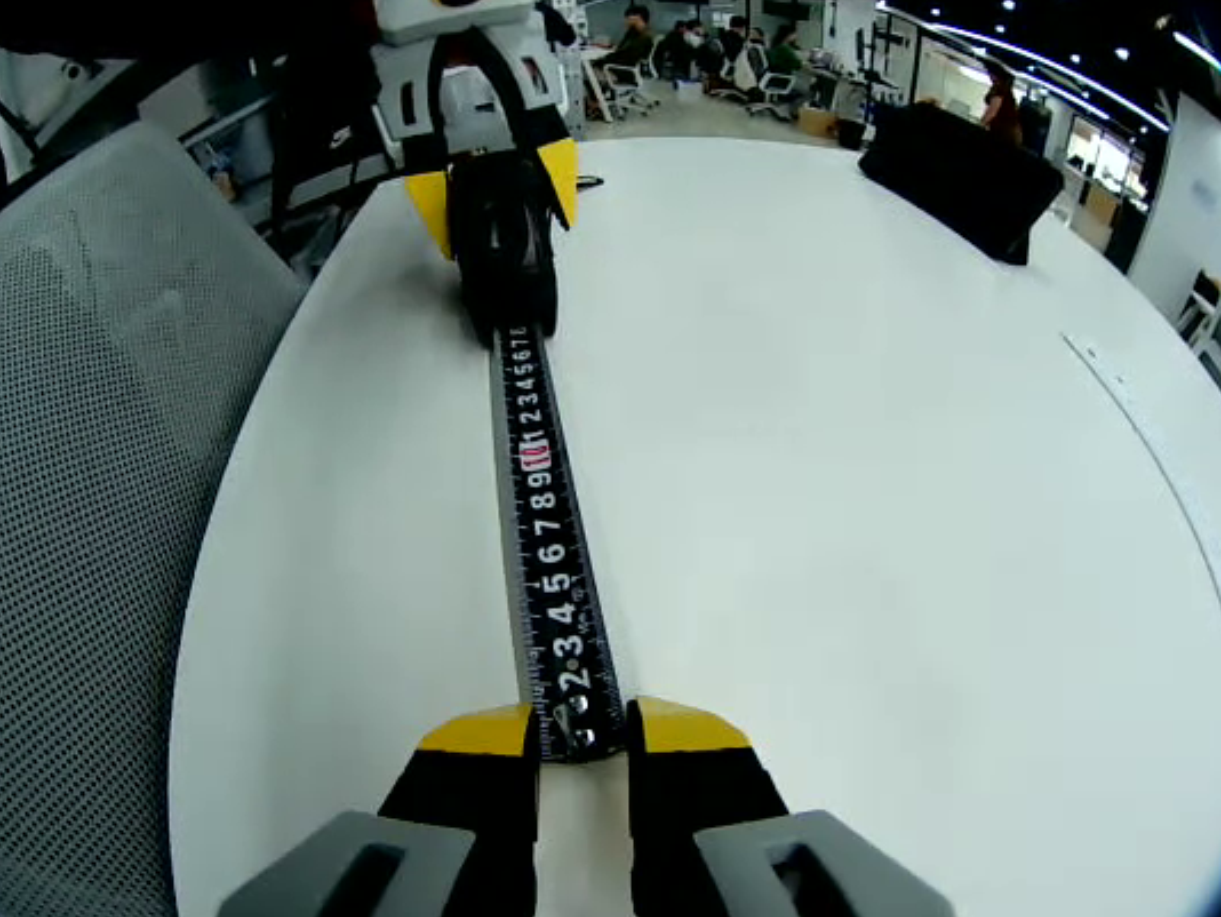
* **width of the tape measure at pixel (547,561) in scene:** 2.5 centimetres.
